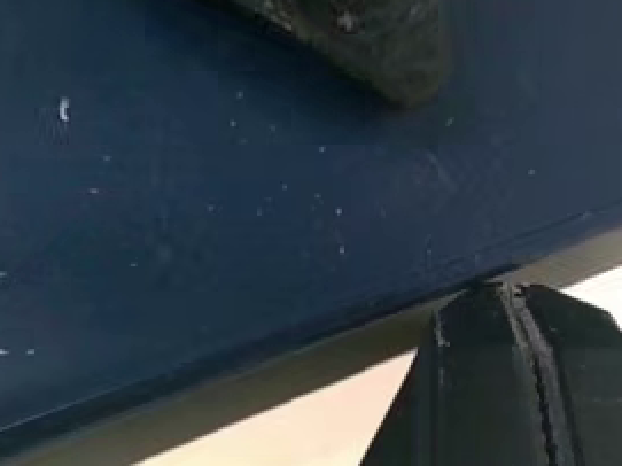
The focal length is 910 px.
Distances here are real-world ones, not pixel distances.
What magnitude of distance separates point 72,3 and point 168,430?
0.044 m

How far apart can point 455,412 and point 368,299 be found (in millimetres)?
29

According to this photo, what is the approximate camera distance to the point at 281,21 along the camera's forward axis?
0.082 m

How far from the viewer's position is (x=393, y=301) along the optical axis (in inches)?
3.84

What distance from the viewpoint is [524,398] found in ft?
0.229

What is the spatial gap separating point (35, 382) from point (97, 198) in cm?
1.8

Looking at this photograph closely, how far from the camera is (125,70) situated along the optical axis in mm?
86

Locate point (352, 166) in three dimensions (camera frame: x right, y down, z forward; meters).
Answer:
(0.004, -0.007, 0.095)

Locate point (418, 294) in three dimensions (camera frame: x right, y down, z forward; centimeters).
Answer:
(1.2, 0.7, 9.8)

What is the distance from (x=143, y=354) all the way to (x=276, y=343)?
0.044 feet

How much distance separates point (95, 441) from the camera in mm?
95

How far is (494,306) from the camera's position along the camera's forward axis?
0.267 ft

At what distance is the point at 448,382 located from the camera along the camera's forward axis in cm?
7.1

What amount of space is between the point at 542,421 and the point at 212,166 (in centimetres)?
4.1

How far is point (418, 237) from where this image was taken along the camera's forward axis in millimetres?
98

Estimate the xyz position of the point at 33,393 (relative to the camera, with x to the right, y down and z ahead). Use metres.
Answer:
(-0.025, 0.015, 0.086)

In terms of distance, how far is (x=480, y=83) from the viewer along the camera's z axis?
10.1cm
